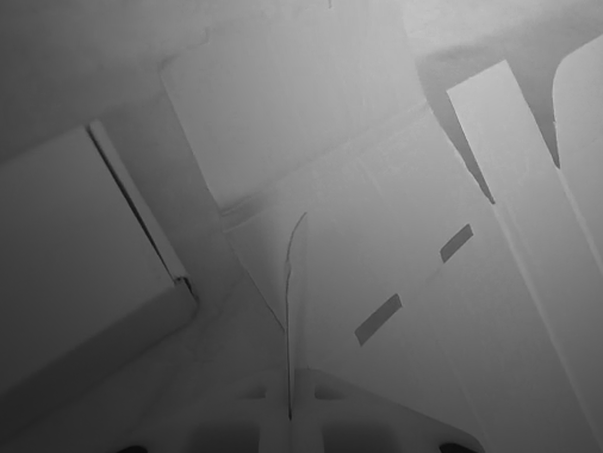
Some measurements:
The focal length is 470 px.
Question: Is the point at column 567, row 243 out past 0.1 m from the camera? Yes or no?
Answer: yes

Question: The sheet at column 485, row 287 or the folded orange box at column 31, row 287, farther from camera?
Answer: the folded orange box

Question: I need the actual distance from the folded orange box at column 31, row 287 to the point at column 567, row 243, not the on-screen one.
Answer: approximately 0.226 m

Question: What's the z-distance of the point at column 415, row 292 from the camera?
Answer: approximately 0.150 m

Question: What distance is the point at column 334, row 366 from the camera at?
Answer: approximately 0.130 m

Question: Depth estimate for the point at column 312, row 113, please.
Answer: approximately 0.138 m

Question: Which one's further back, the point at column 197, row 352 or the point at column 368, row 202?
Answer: the point at column 197, row 352

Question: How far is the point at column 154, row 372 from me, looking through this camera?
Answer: approximately 0.230 m

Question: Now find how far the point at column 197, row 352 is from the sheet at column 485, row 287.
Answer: approximately 0.142 m

